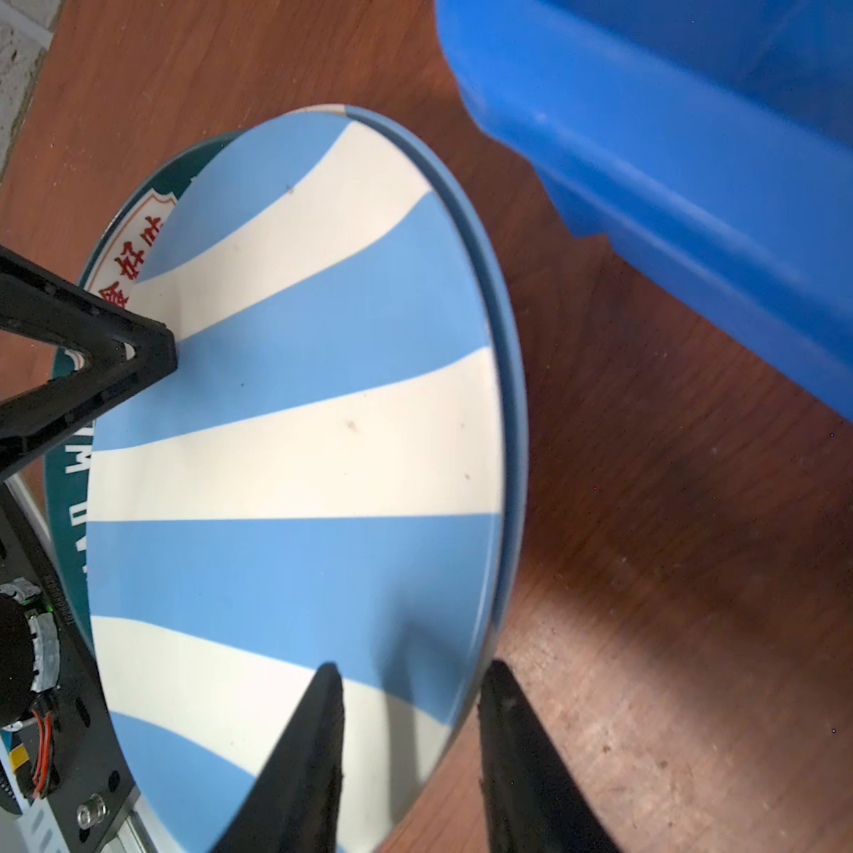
If the gripper stays put, does the blue-white striped plate at 307,484 need to shift left to align with it? -> No
Which way, left or right, should the blue plastic bin at 847,167 be dragged across the image to reach the blue-white striped plate at 307,484? -> Left
Answer farther or closer: relative to the camera, which way must the blue plastic bin at 847,167 move to reach the blue-white striped plate at 307,484? -> Farther
Which vertical image direction gets the gripper out of the way of the blue-white striped plate at 307,484? -> Down
